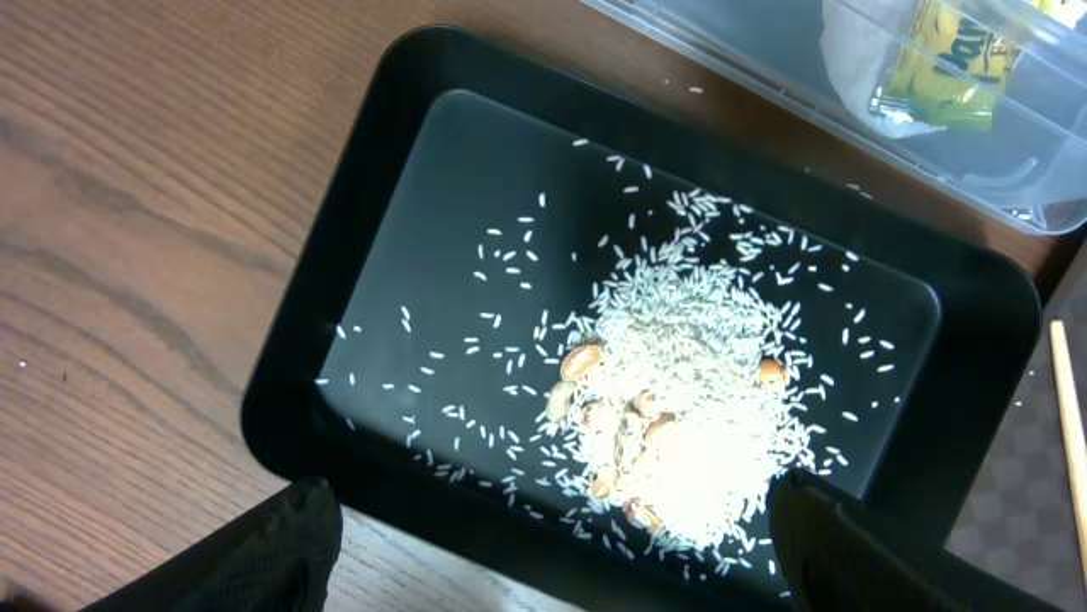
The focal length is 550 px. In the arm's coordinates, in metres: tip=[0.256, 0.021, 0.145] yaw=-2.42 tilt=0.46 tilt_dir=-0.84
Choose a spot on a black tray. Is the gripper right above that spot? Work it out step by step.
Black tray: pixel (473, 118)
Where the gripper would land: (546, 383)
Gap right in the picture ≈ -0.034 m
Gap up in the picture ≈ 0.118 m
Picture right, in the arm's axes = (cos(yaw), sin(yaw)) = (cos(-2.42), sin(-2.42)) = (-0.751, -0.661)
Picture up, in the arm's axes = (-sin(yaw), cos(yaw)) = (0.661, -0.751)
Move = gap right * picture right + gap up * picture up = -0.034 * (-0.751, -0.661) + 0.118 * (0.661, -0.751) = (0.104, -0.066) m
Target = tip + move = (0.256, 0.021) + (0.104, -0.066) = (0.360, -0.045) m
Length of the move = sqrt(0.104^2 + (-0.066)^2) = 0.123 m
Lined up (within 0.02 m)? 0.123 >= 0.02, so no
